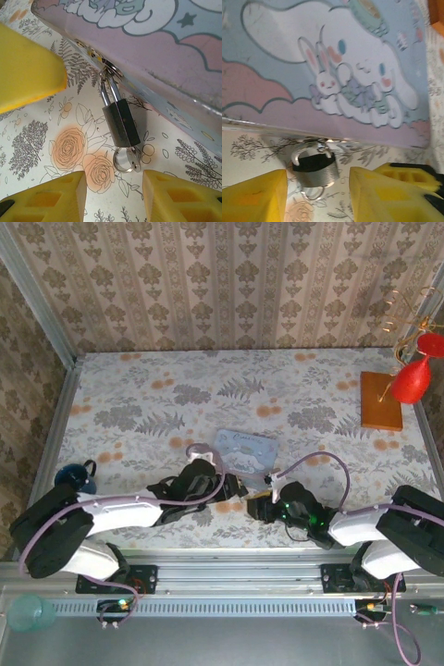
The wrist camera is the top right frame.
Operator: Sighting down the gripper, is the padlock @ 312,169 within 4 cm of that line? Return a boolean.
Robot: true
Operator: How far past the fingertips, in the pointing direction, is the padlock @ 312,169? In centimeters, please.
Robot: approx. 2.5 cm
